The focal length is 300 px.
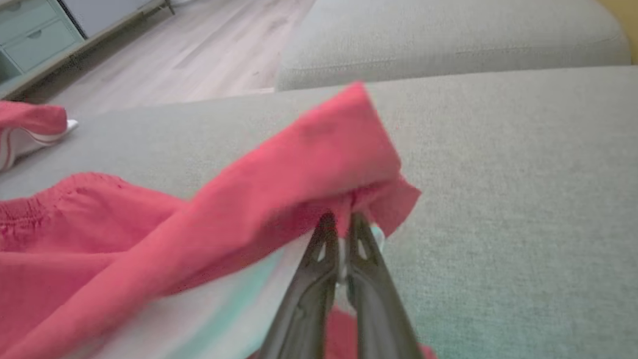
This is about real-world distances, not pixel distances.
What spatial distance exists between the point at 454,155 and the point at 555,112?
9.8 cm

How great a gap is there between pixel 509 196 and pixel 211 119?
294 mm

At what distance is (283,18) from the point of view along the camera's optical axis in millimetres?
1937

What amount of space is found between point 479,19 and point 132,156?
1.617 ft

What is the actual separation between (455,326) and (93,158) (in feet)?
1.235

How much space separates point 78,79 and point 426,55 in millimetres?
2357

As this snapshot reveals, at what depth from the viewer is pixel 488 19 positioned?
1.424 feet

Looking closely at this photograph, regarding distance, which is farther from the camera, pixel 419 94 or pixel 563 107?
pixel 419 94

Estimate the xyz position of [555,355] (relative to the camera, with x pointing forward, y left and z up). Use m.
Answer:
(0.114, -0.101, -0.075)

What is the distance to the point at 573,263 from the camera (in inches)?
5.44

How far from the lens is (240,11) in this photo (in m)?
2.303

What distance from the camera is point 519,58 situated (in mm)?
404

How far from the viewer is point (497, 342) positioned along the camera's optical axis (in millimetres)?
123

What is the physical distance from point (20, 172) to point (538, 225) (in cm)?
51.1

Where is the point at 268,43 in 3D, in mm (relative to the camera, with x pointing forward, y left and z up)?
(1669, 270, 729)

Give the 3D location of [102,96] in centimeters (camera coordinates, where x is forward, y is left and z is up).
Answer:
(167.8, 115.4, 44.4)

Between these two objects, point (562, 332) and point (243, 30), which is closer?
point (562, 332)

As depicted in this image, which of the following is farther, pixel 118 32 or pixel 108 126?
pixel 118 32

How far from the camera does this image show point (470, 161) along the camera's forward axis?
0.202 metres

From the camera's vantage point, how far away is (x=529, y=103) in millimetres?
241

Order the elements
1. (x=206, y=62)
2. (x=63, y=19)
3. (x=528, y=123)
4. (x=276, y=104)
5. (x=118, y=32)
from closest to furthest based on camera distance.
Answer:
1. (x=528, y=123)
2. (x=276, y=104)
3. (x=206, y=62)
4. (x=63, y=19)
5. (x=118, y=32)

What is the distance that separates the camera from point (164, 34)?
2330mm

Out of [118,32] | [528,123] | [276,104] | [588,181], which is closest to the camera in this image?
[588,181]
